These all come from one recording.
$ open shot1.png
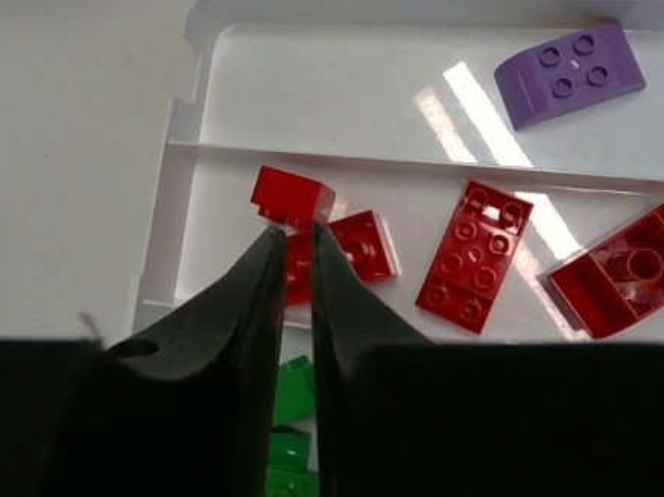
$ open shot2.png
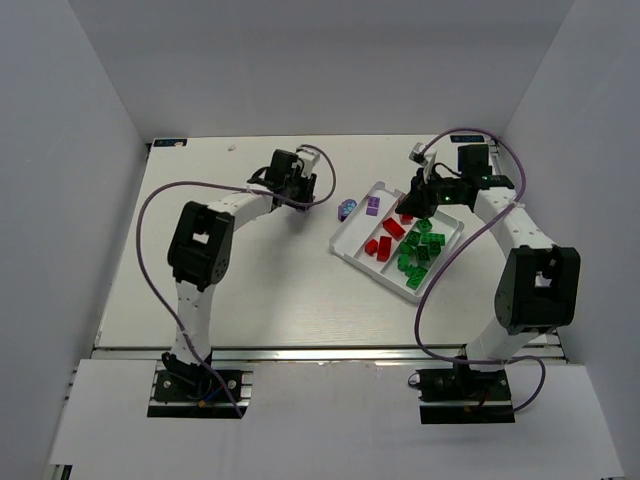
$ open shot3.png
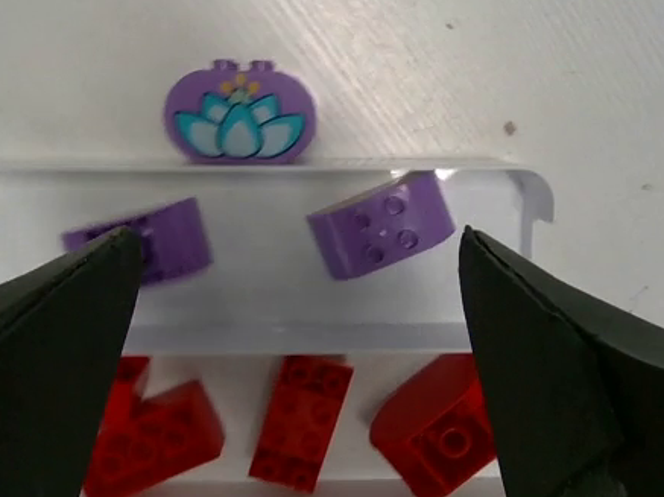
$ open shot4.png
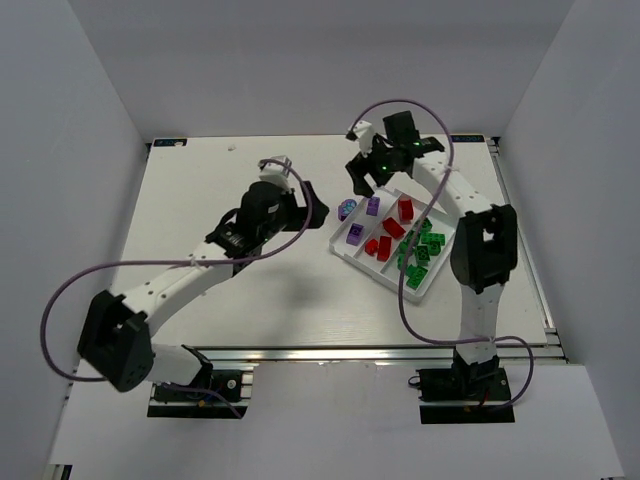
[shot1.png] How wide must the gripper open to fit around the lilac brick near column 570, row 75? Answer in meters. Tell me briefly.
Maybe 0.035 m.

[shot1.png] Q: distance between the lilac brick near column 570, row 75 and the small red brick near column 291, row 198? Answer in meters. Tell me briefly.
Approximately 0.141 m.

